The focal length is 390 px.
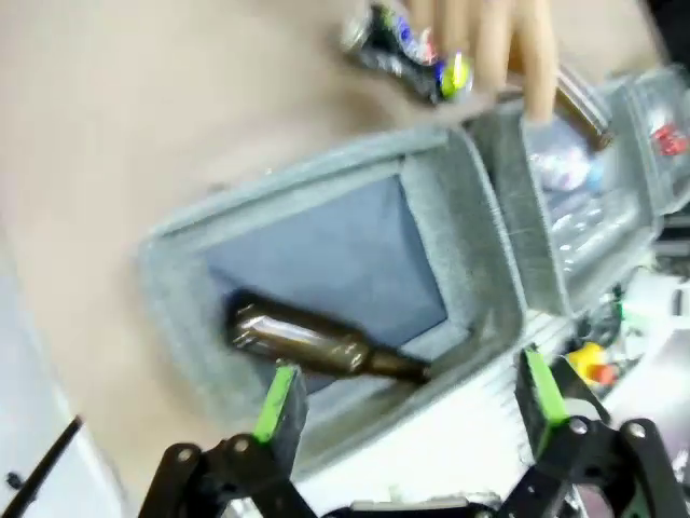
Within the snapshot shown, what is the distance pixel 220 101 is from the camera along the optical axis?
32.0 cm

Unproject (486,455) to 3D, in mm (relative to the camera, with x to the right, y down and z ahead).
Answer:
(257, 347, 622)

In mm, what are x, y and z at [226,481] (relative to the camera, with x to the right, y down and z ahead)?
(-33, 60, 94)

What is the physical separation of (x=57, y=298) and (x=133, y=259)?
0.274ft

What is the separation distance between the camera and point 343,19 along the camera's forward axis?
1.159ft

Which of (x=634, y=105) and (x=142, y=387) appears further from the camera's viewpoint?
(x=634, y=105)

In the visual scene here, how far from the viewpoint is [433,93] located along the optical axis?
36.2 centimetres

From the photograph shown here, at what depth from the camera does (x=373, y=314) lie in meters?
0.381

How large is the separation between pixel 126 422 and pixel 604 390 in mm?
920

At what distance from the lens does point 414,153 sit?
0.364 metres

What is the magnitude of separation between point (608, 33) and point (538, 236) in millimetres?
551

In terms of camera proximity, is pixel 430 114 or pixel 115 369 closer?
pixel 115 369

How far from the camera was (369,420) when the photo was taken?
1.128ft

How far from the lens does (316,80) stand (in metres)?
0.349

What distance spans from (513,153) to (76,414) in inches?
18.74

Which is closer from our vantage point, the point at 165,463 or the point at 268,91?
the point at 165,463

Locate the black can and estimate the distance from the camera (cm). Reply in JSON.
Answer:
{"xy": [403, 49], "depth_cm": 32.9}

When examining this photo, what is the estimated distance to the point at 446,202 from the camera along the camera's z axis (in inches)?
15.09
